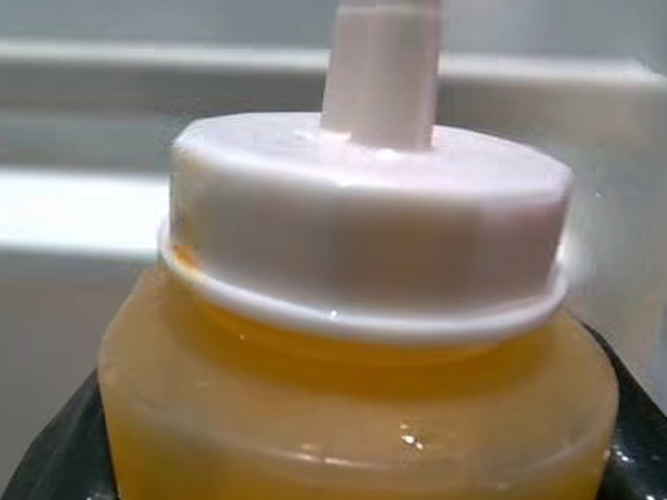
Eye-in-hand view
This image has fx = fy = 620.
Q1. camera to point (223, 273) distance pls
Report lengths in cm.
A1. 5.7 centimeters

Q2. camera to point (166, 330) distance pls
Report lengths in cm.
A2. 6.0 centimeters

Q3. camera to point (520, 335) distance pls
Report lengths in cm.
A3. 6.1 centimeters

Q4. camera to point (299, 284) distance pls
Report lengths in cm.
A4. 5.4 centimeters

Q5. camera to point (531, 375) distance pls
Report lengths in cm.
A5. 6.2 centimeters

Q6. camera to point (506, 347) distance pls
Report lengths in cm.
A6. 6.2 centimeters

